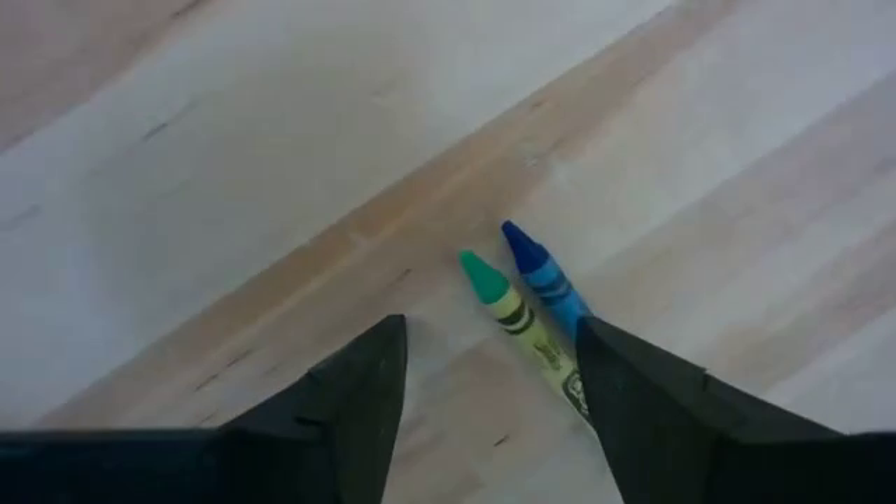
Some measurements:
**Question:** What lateral correction lines the TCP up with the green crayon near (x=503, y=300) in cm?
**Answer:** 0.2 cm right.

**Question:** How far is the green crayon near (x=503, y=300) from me, looking through this camera in cm?
**Answer:** 10.9 cm.

